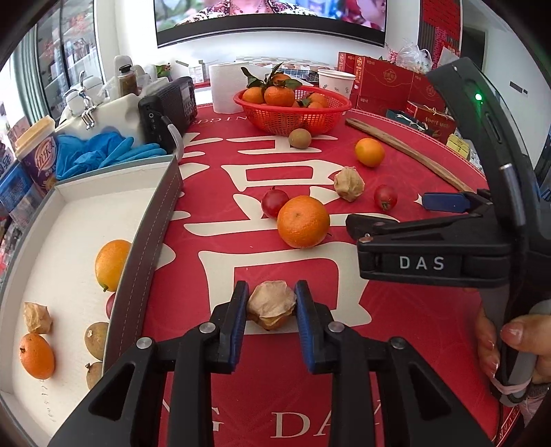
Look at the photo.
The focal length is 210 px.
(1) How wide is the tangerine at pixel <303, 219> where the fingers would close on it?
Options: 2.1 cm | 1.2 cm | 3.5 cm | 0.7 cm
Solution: 3.5 cm
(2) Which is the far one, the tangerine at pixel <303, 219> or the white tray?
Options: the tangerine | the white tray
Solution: the white tray
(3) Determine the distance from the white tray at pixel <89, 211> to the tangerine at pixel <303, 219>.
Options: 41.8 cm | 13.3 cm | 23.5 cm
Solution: 23.5 cm
